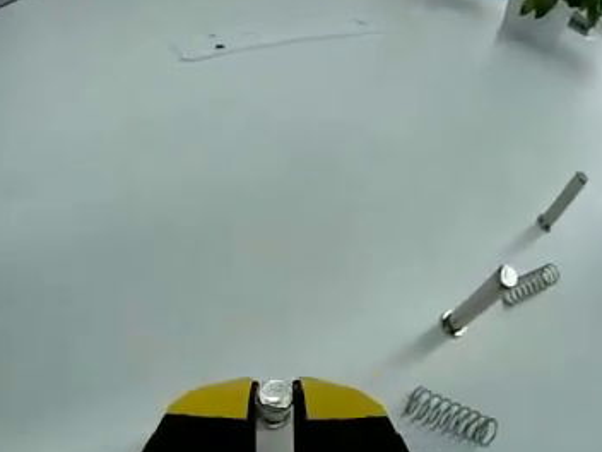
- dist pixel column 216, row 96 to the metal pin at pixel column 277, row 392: 10.4 inches
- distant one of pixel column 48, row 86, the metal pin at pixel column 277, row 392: pixel column 48, row 86
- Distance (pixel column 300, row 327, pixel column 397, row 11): 22.0 inches
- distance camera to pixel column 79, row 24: 16.0 inches
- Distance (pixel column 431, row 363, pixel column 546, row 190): 8.5 inches
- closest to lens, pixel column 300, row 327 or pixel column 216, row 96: pixel column 300, row 327
